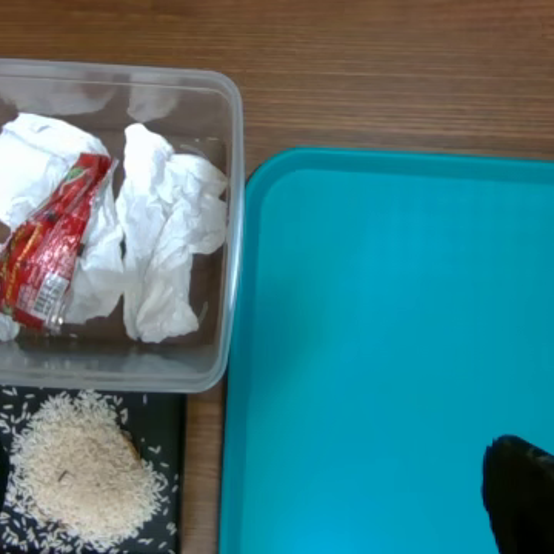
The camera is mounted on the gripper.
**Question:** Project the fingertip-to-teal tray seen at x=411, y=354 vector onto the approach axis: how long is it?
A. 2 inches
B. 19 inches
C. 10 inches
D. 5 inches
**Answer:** C

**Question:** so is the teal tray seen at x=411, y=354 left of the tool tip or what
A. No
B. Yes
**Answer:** A

